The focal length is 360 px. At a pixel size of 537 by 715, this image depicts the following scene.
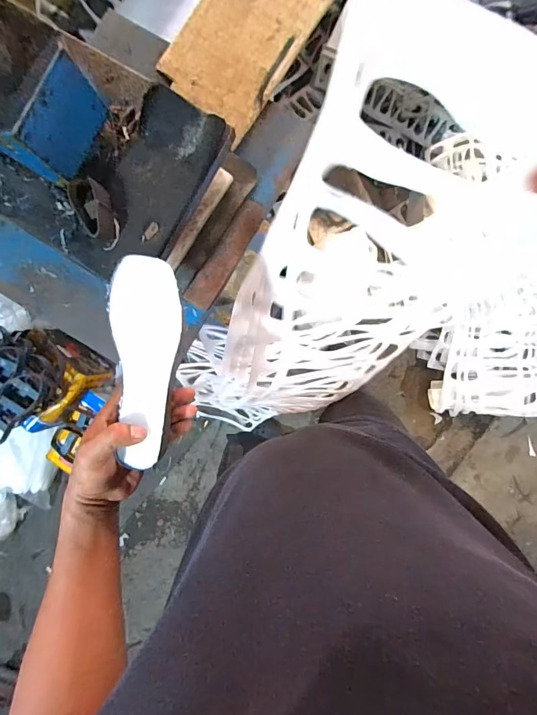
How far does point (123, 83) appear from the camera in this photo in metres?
0.469

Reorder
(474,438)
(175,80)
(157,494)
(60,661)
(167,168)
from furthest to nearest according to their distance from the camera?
1. (157,494)
2. (474,438)
3. (175,80)
4. (167,168)
5. (60,661)

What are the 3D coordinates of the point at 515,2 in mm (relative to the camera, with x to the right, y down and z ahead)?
(719, -1032, 1049)

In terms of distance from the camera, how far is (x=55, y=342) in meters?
1.121

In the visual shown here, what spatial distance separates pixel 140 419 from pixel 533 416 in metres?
1.316

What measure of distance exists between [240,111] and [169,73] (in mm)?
128

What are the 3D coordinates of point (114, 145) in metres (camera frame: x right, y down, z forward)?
(-0.194, -0.267, 0.454)

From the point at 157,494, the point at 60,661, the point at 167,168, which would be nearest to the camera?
the point at 60,661

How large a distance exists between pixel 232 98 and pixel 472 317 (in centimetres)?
98.6

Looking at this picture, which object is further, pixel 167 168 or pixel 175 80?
pixel 175 80

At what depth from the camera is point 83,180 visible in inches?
16.85

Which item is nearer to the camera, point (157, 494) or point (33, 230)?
point (33, 230)

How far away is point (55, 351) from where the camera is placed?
110.2cm

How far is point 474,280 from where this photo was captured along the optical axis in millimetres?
1140

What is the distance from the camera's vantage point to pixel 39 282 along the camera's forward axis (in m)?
0.602

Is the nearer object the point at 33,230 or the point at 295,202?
the point at 295,202

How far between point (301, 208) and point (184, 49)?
0.386 metres

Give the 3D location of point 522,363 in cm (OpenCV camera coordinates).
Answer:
(85.2, 2.0, 120.8)

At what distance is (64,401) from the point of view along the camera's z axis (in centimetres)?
113.9

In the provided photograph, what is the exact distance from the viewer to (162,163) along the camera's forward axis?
45.8cm

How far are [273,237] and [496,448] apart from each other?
1.198 metres

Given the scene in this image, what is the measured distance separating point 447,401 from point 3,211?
4.162 feet

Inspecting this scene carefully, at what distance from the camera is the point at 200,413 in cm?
131.8
